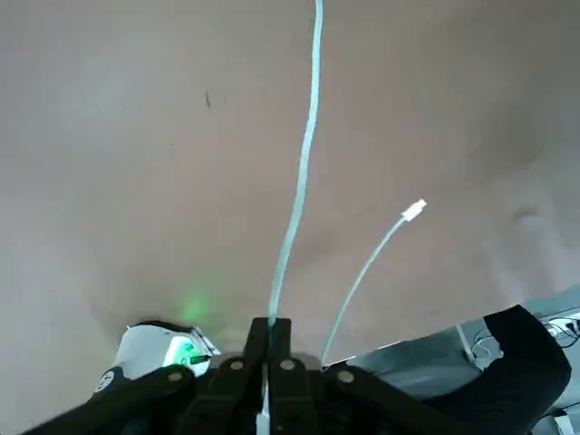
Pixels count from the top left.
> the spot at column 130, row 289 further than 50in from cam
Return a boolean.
False
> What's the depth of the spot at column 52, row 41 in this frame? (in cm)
43.4cm
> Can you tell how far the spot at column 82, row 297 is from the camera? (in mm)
652mm
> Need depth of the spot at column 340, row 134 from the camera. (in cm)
45.5cm
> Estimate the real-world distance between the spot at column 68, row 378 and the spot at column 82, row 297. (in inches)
10.7in
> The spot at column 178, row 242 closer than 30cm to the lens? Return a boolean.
False
